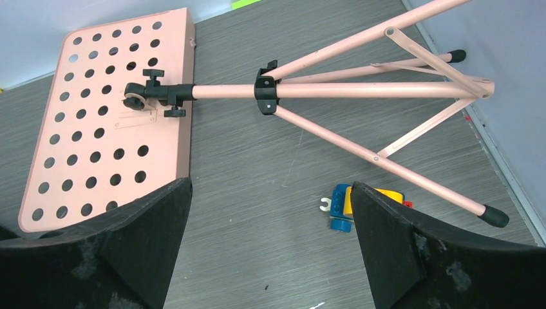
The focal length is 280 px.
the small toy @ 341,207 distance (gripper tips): 21.7 centimetres
